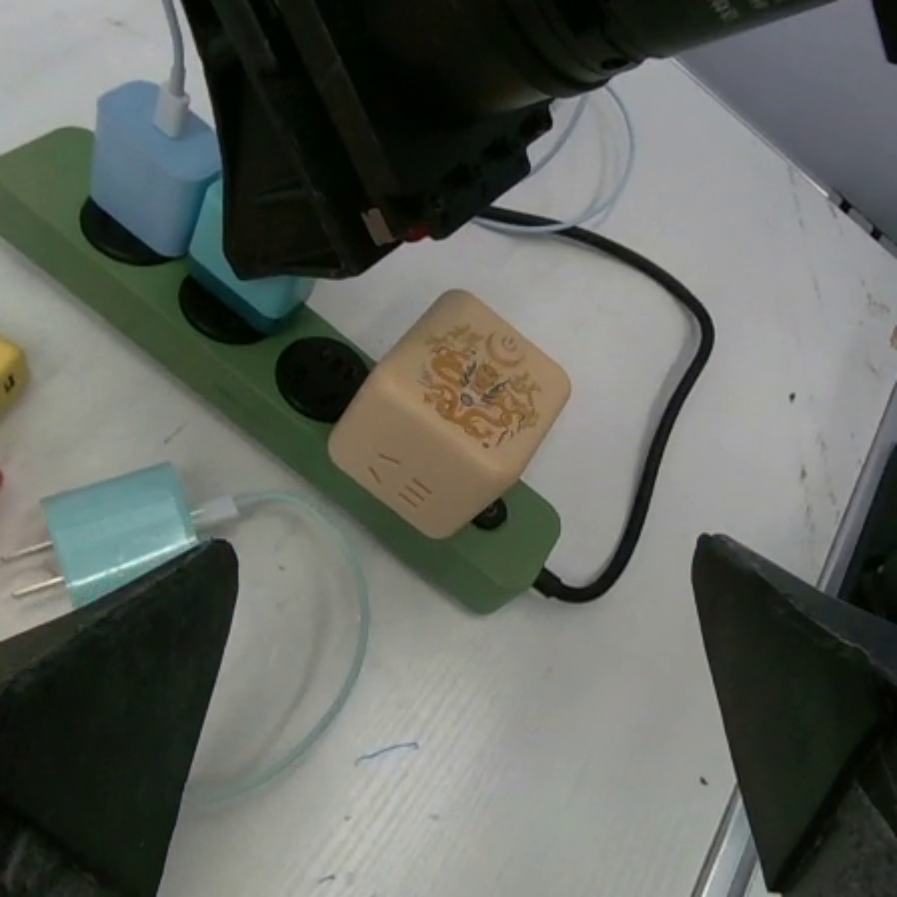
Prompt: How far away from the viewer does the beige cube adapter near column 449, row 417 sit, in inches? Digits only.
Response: 9.2

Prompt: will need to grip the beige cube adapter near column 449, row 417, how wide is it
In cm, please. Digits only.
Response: 5.4

